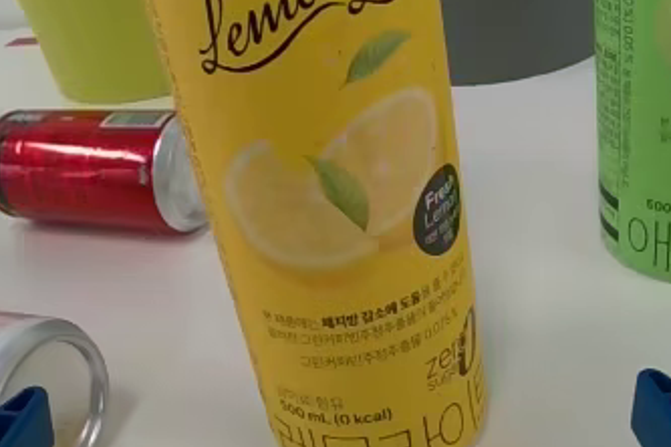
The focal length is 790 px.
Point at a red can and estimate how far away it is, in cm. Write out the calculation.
Location: (125, 168)
Edge pixels: (92, 111), (92, 224)
Span in pixels = 224 - 111 = 113 px
Physical span ≈ 5.0 cm
Distance = focal length * physical span / span in pixels = 790 * 5.0 / 113 = 35.0 cm
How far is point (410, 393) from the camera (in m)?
0.193
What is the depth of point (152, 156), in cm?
32.5
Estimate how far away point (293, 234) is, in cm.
16.9
